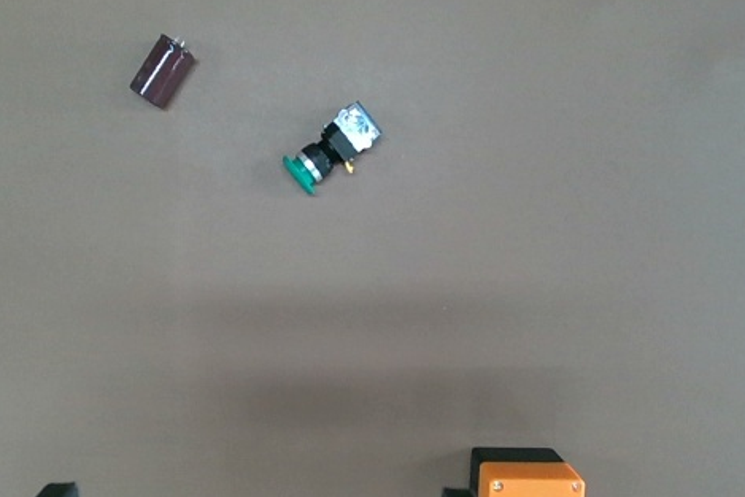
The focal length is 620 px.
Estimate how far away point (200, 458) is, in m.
0.563
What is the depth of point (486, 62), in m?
0.505
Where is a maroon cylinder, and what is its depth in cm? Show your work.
Location: (169, 61)
Opposite edges: (145, 99), (182, 42)
Size in pixels = √((182 − 145)² + (99 − 42)²) = 68 px
True size ≈ 5.4 cm
Depth = focal length × true size ÷ size in pixels = 620 × 5.4 ÷ 68 = 49.2 cm
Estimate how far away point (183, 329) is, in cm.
54.5
